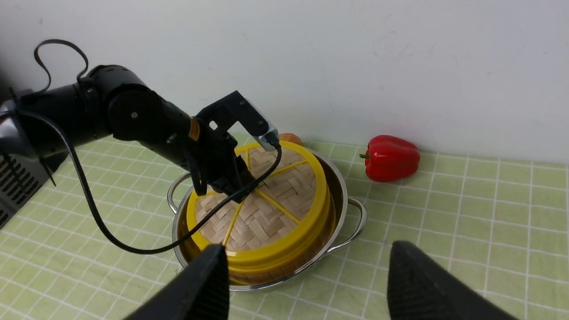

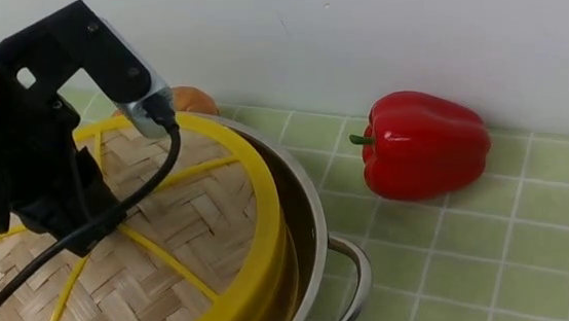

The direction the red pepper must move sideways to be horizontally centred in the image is left.
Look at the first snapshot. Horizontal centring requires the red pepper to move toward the left.
